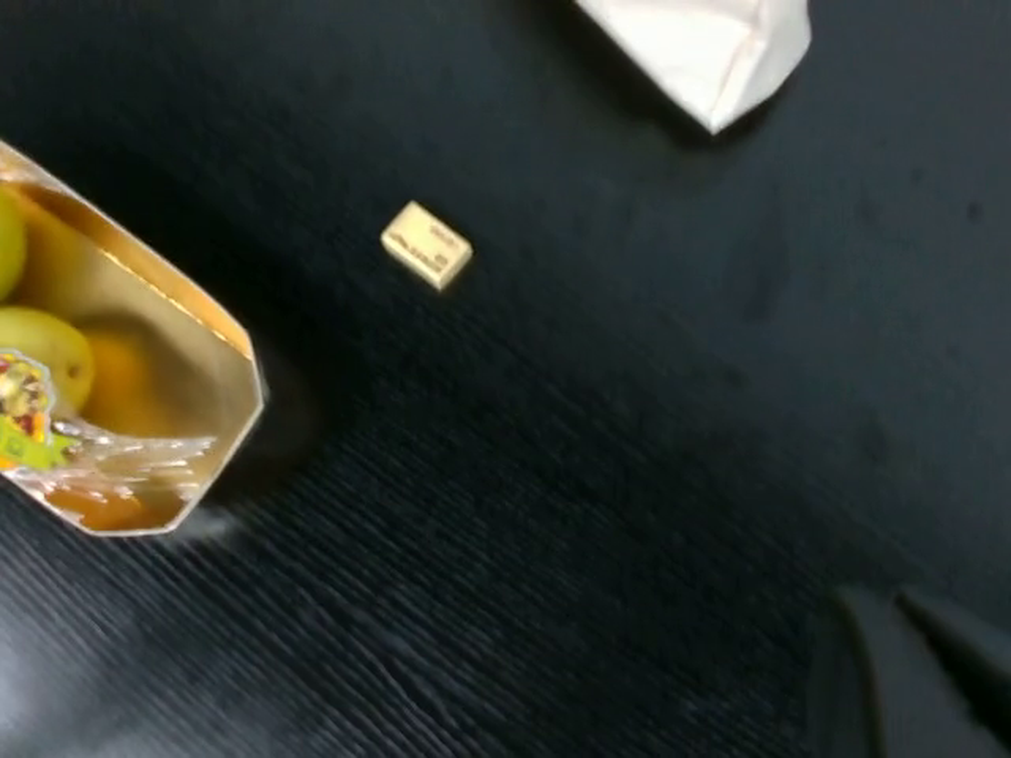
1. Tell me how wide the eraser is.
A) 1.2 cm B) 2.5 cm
B)
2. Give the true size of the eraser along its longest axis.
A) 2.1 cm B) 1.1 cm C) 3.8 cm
C)
